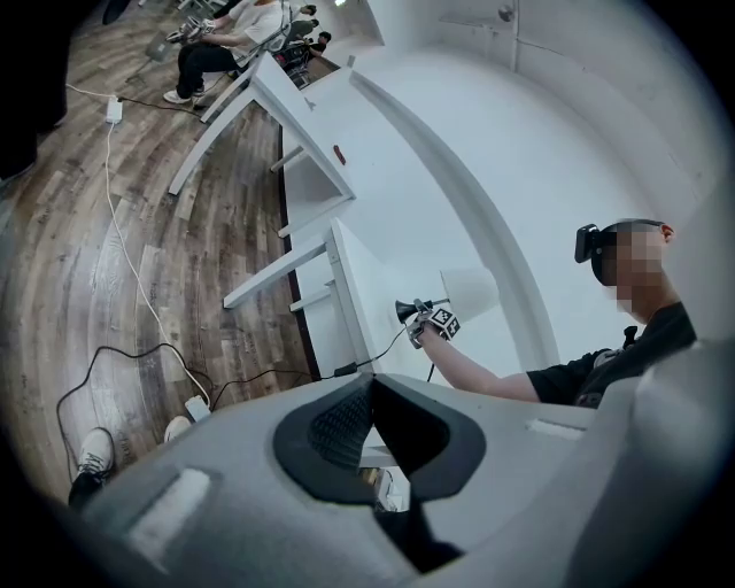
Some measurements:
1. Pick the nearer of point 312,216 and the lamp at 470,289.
The closer one is the lamp at 470,289.
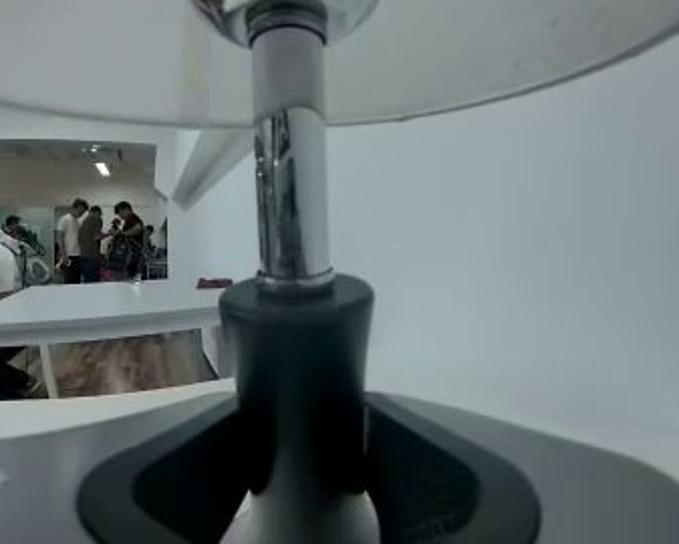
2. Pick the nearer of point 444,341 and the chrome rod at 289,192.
The closer one is the chrome rod at 289,192.
